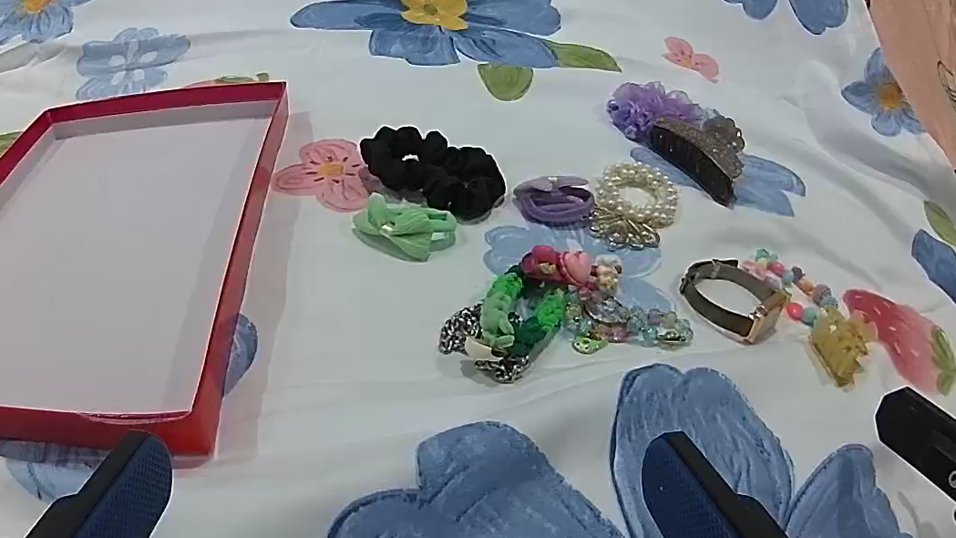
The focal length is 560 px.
What's the length of the vector from the green bow clip at (416,232) to the black scrunchie at (461,183)? Reply in plain English.
A string stretched from the green bow clip at (416,232) to the black scrunchie at (461,183) would measure 0.044m.

how long the black scrunchie at (461,183) in real life
Reply in plain English.
Lengthwise, the black scrunchie at (461,183) comes in at around 0.091m.

Range to the black scrunchie at (461,183)? Reply in plain English.
Along the camera's viewing axis, the black scrunchie at (461,183) is 0.321m out.

How far does the watch at (750,327) lie from the point of view of this shot? Reply in plain English.
From the viewpoint of this photo, the watch at (750,327) is 0.261m away.

